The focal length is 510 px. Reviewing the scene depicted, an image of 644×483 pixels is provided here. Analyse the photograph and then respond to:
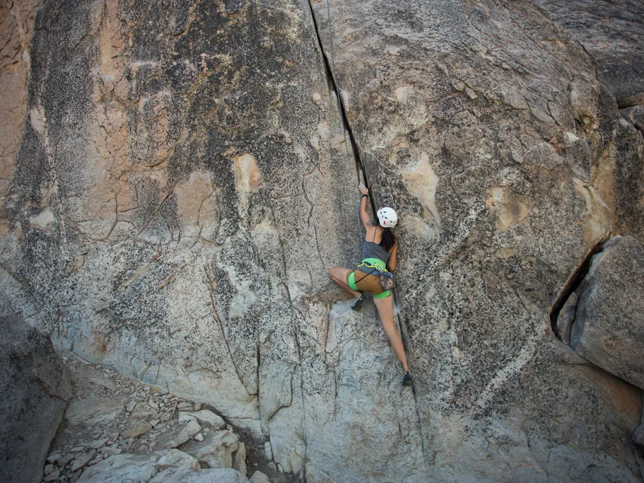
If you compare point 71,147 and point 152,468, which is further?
point 71,147

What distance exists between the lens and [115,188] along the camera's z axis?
370cm

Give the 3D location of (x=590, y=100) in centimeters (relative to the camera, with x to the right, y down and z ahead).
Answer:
(176, -92, 333)

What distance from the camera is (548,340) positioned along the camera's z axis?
314 centimetres

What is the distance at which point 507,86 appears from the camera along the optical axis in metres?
3.32

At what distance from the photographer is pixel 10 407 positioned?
2895 mm

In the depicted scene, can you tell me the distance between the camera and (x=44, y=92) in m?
3.78

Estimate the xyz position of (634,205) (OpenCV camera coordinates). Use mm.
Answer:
(2028, -234, 3289)

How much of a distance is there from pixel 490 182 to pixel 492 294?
0.72m

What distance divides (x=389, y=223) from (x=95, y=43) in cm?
246

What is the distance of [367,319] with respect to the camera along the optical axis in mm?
3511

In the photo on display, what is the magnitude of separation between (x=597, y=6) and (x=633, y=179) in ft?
4.80

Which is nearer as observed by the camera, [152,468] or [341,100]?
[152,468]

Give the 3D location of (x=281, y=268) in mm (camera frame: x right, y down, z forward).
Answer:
(-285, 190, 3655)

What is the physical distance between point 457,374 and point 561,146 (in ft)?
5.21

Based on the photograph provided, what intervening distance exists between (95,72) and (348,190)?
1982 mm

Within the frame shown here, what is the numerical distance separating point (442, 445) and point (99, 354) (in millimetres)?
2424

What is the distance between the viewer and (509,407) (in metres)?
3.18

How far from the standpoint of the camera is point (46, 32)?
3.78 metres

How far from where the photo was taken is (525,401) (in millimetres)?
3158
